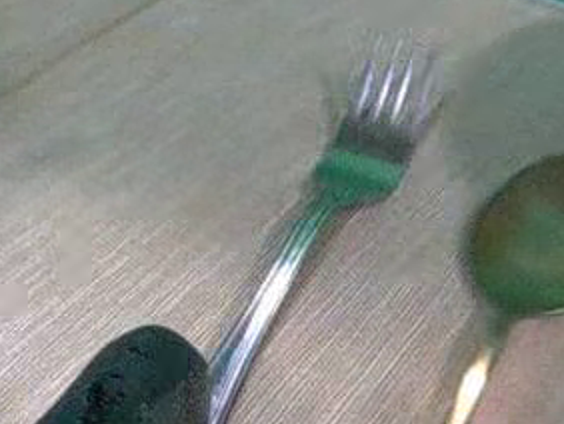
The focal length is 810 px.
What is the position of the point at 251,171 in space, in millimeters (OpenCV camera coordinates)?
(-9, -12, 254)

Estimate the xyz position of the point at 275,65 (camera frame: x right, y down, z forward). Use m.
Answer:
(-0.001, -0.051, 0.294)

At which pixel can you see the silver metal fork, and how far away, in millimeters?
(319,217), 236 millimeters

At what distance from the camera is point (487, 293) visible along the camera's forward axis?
0.695 ft

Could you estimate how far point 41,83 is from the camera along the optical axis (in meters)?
0.290

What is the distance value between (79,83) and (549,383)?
186mm

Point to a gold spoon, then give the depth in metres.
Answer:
[489, 347], 0.201 metres

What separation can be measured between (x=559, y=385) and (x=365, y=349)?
0.163ft

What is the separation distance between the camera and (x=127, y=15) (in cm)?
32.0

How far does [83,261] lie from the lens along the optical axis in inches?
9.03

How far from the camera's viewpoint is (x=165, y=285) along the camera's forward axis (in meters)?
0.222

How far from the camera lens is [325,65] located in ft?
0.961

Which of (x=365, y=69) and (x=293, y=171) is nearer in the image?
(x=293, y=171)

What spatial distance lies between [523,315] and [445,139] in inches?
2.93

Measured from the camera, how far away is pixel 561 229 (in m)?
0.211

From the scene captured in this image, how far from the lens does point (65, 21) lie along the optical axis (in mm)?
317

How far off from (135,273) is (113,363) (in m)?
0.138

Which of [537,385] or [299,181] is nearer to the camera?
[537,385]

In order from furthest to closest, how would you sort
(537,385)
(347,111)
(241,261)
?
(347,111) → (241,261) → (537,385)
